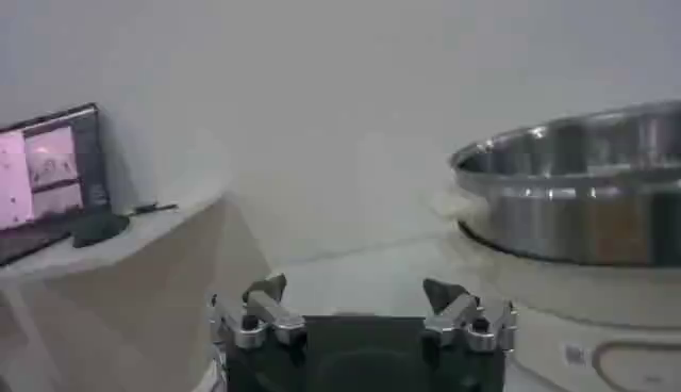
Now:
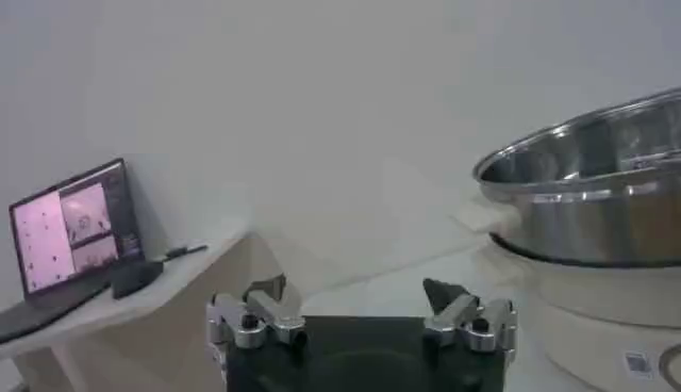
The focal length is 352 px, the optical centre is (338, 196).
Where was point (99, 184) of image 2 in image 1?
[68, 128]
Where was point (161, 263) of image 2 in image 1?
[127, 217]
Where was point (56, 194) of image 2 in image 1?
[20, 133]
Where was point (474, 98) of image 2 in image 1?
[462, 89]
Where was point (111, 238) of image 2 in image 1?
[76, 185]
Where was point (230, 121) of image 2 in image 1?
[214, 80]
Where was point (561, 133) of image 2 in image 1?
[538, 134]
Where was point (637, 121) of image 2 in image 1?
[610, 131]
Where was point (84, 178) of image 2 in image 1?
[52, 120]
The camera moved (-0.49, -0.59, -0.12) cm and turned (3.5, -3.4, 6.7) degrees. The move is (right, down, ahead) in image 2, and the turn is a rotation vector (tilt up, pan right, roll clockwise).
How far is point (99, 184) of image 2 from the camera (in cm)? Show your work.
Match in image 1: (68, 128)
Lens distortion: small
Without the rotation = (68, 128) rotated by (-3.5, 3.4, -6.7) degrees = (97, 181)
Disparity in y = 181 - 184 = -3 px, too small to triangulate
Depth: about 84.4 cm
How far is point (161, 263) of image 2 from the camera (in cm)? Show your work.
Match in image 1: (127, 217)
Lens distortion: small
Without the rotation = (127, 217) rotated by (-3.5, 3.4, -6.7) degrees = (158, 260)
Disparity in x = 158 - 161 = -3 px, too small to triangulate
Depth: about 63.4 cm
